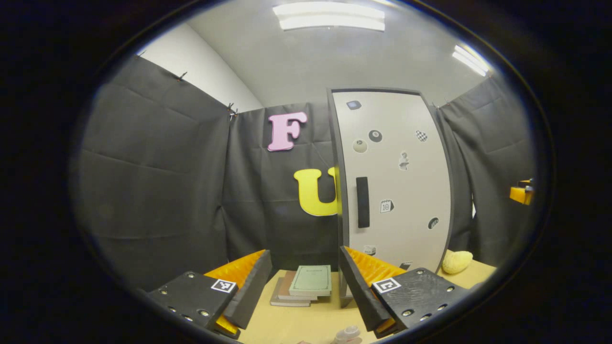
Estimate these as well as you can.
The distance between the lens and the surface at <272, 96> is 91in.
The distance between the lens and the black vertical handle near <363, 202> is 15in.
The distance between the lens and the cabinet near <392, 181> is 16in.
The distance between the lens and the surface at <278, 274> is 31in.
